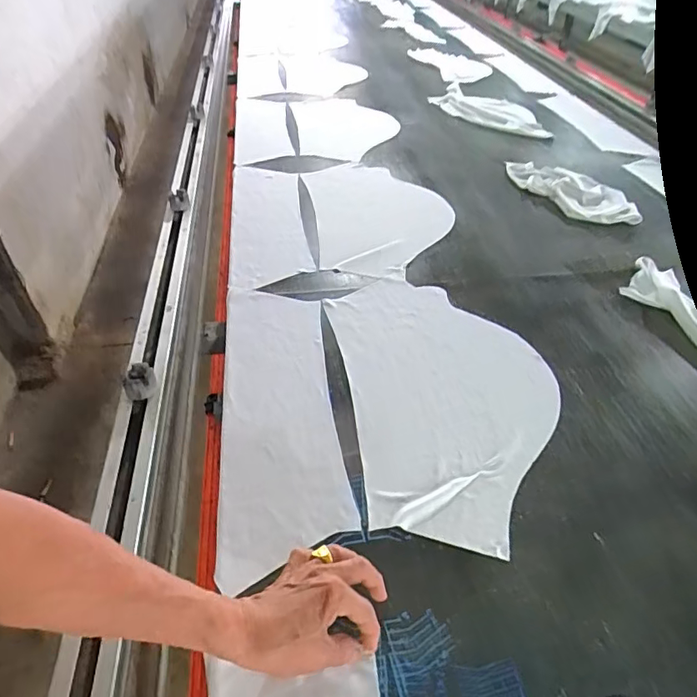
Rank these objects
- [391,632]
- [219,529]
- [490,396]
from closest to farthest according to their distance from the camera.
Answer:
[391,632]
[219,529]
[490,396]

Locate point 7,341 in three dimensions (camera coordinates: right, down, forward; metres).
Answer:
(-1.059, -0.022, 1.565)

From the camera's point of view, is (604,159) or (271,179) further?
(604,159)

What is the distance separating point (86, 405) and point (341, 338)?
1.213 metres

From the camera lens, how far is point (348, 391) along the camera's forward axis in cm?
69.3

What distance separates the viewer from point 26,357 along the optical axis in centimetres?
160.3

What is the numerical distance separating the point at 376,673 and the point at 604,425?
17.02 inches

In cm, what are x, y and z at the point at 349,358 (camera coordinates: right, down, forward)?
(0.2, 1.4, 73.3)

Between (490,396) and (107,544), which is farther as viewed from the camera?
(490,396)

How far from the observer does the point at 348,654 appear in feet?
1.411

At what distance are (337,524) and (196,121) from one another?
4.028 ft

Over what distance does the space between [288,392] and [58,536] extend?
376mm

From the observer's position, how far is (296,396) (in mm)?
685

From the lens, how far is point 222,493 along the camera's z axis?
571 mm

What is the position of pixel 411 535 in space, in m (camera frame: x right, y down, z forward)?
(0.067, 0.198, 0.533)

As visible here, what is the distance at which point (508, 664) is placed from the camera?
0.447 m

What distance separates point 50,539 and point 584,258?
3.199ft

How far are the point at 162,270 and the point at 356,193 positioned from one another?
51.3 centimetres

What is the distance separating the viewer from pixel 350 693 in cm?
42.2

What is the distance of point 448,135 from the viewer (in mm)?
1545

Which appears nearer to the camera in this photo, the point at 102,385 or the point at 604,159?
the point at 604,159

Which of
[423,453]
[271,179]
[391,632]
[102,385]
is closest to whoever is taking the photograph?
[391,632]

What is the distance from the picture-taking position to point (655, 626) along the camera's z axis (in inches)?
18.83
